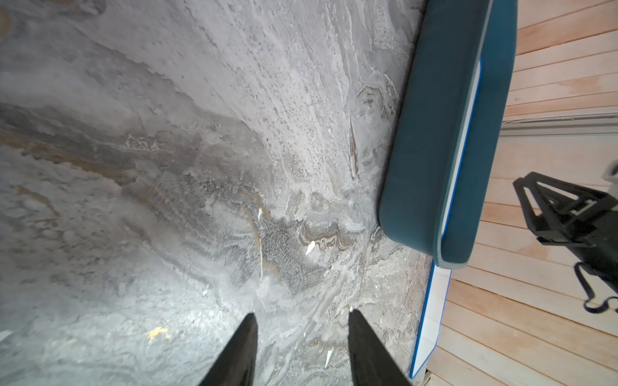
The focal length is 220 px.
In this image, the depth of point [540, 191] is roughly 11.9in.
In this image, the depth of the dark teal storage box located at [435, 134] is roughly 8.2in.
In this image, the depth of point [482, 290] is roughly 24.6in.
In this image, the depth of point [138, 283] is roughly 4.1in.
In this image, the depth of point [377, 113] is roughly 8.9in.
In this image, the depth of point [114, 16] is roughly 3.3in.
